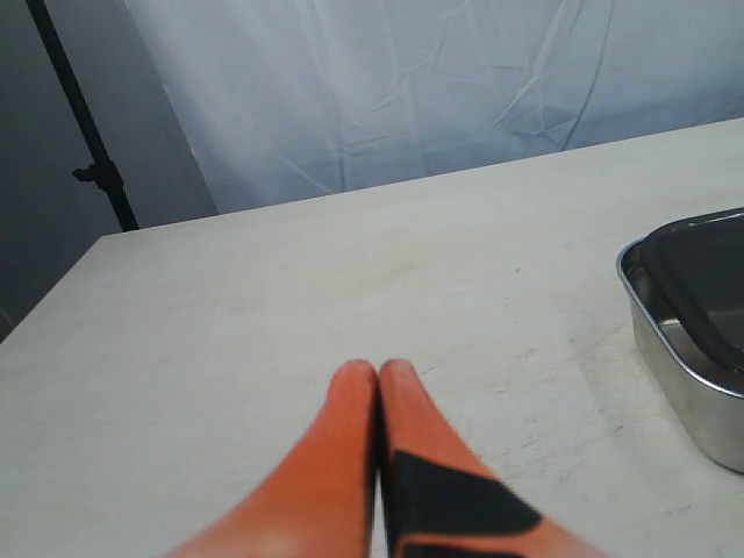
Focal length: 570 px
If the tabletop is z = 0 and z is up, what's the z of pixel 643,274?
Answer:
Its height is 2.0 in.
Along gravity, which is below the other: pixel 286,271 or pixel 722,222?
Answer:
It's pixel 286,271.
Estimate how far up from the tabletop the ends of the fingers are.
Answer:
The tips are 7.7 in up.
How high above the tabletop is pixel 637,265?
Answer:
It's 2.3 in up.
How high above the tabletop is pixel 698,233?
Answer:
It's 2.5 in up.
